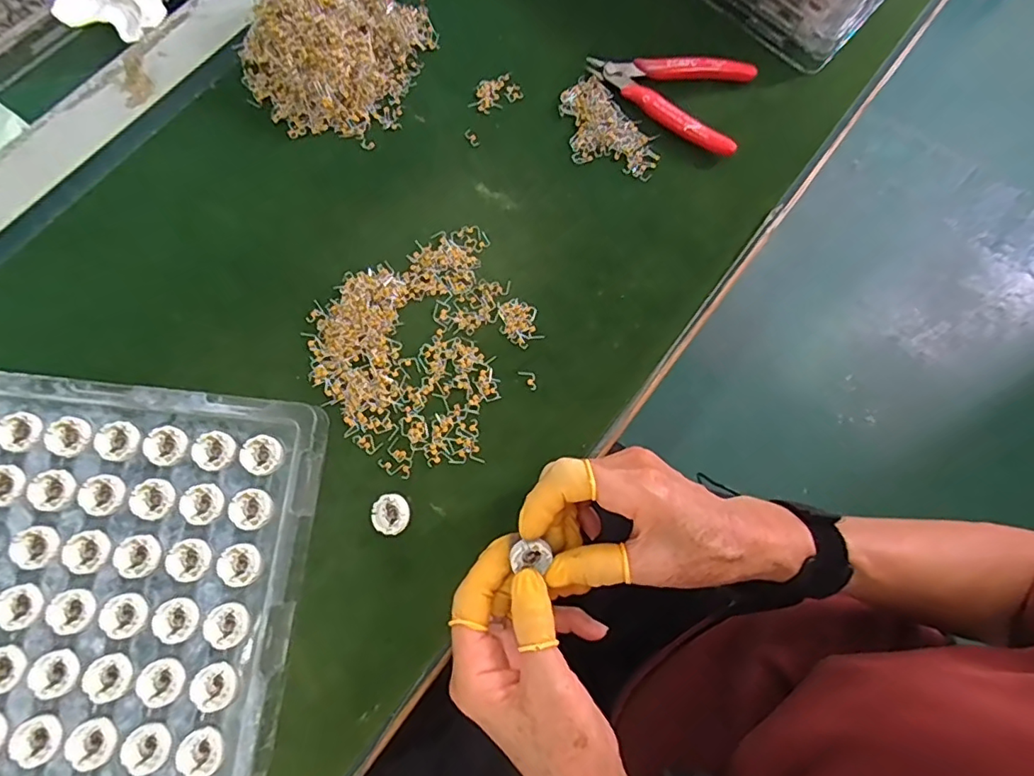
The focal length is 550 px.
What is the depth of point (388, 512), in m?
0.322
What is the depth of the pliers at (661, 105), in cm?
41.0
